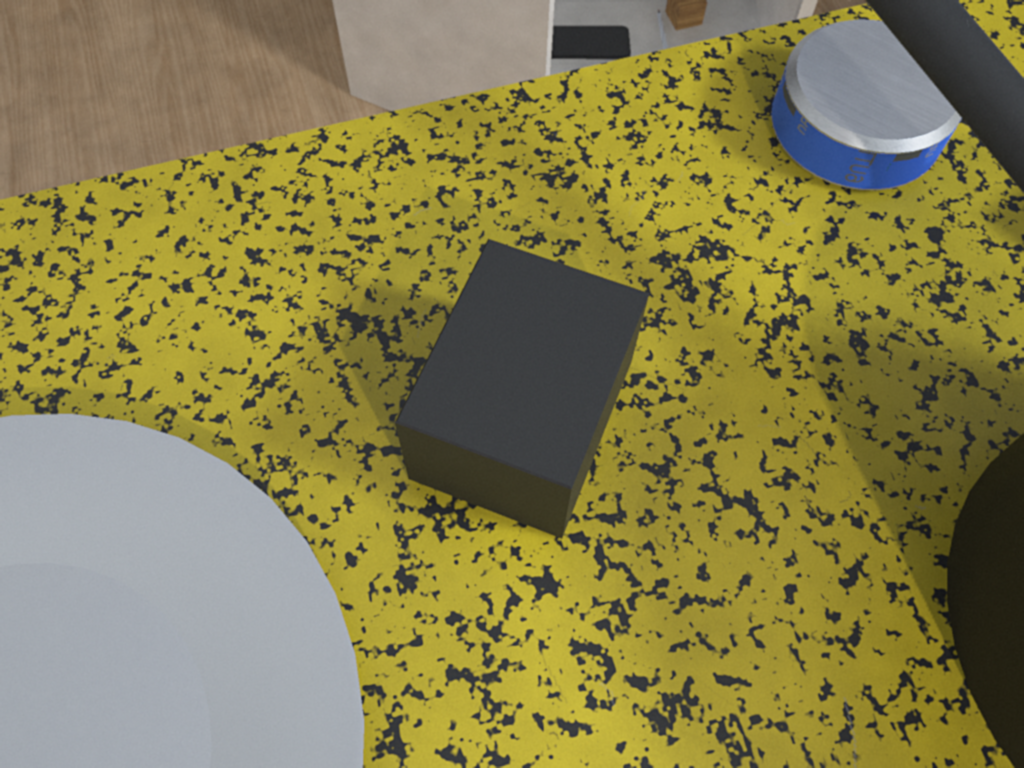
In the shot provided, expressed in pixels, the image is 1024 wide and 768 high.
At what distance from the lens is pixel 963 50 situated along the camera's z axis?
31.6 centimetres

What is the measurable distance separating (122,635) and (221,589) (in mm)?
40

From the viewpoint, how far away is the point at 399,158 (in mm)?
462

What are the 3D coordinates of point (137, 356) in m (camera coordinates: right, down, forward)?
(-0.164, -0.012, 0.410)

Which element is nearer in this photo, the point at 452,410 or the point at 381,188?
the point at 452,410

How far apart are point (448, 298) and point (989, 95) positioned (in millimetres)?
227

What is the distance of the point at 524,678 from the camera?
0.35 metres

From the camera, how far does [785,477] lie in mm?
387

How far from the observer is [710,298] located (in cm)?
42.7

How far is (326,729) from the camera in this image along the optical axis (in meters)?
0.32

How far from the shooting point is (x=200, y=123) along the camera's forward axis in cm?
148.6

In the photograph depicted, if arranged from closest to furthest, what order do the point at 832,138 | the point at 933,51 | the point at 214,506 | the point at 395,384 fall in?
the point at 933,51
the point at 214,506
the point at 395,384
the point at 832,138

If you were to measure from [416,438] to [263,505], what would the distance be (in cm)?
6.8

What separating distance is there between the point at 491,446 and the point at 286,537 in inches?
3.49

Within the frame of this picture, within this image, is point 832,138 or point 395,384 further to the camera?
point 832,138

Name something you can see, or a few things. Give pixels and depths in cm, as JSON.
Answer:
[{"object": "can", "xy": [860, 108], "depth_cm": 43.4}]

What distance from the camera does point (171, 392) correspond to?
1.318ft

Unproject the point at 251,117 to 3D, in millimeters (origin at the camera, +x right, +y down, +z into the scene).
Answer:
(-417, -426, 1493)
